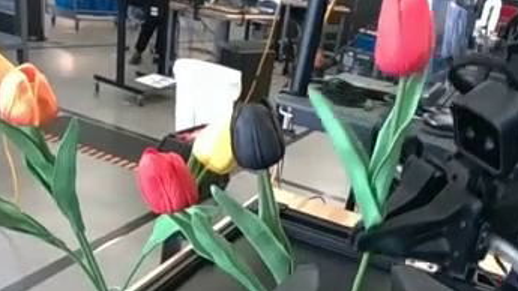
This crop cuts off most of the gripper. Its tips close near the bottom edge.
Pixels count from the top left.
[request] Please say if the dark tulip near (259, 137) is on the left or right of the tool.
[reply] left
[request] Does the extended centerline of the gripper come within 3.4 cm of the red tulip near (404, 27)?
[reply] no
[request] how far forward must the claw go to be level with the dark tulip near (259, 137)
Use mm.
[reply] 210
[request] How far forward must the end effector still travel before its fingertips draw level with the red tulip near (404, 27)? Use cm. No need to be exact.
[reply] 19
